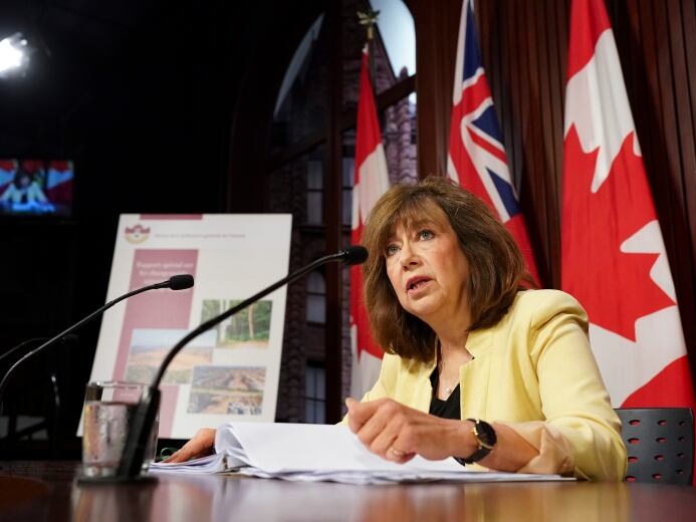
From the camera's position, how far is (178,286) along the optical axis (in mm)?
1601

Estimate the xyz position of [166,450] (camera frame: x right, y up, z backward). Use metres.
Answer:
(-0.40, -0.41, -1.56)

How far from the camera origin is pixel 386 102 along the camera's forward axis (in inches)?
175

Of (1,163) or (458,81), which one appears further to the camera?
(1,163)

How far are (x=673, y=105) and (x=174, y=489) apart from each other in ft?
6.63

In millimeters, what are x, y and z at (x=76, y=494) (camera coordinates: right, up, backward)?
(-295, -254, -777)

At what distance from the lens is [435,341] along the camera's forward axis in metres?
1.81

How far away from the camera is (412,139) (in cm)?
440

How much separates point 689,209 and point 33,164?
6.00m

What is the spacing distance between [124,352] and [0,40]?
3.44 m

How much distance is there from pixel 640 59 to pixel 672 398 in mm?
1132

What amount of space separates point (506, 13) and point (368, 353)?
66.8 inches

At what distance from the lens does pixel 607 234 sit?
2198 millimetres

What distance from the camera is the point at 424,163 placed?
3.51 m

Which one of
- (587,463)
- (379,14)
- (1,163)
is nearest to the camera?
(587,463)

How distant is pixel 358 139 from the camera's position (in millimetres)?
4016

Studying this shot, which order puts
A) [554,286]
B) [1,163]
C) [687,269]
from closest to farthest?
1. [687,269]
2. [554,286]
3. [1,163]

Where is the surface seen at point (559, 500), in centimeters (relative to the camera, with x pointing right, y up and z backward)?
(22, -25, -76)

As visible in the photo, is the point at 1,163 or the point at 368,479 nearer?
the point at 368,479

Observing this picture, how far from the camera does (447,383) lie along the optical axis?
167 cm

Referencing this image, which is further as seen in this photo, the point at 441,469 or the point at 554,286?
the point at 554,286

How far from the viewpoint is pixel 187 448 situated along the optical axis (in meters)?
1.39

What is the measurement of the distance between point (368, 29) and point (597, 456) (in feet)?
11.0
